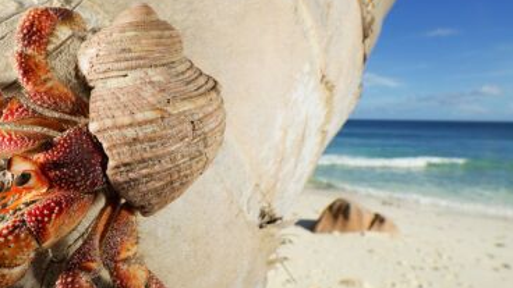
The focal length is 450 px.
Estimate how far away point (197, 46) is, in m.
0.131
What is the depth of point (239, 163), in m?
0.132
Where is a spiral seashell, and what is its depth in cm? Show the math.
Location: (151, 107)
Endpoints: (126, 10), (173, 199)
Size in the image = sqrt((173 - 126)^2 + (199 - 10)^2) = 195 px
Actual size ≈ 5.0 cm
Distance = focal length * actual size / size in the image = 450 * 5.0 / 195 = 11.5 cm
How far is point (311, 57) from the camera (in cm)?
15.1
